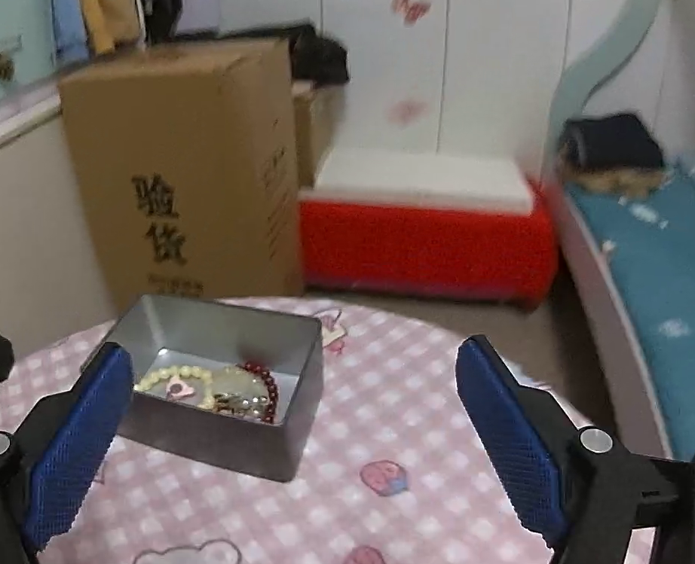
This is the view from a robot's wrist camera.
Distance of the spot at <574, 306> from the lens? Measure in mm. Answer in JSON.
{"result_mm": 1489}
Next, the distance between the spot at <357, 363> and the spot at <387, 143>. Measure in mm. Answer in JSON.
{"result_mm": 1309}
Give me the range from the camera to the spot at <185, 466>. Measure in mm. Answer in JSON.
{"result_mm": 293}
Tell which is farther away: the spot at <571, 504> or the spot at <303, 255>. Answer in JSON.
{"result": "spot at <303, 255>"}
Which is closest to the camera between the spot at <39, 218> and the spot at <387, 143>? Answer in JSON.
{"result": "spot at <39, 218>"}
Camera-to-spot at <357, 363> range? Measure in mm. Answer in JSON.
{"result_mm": 377}
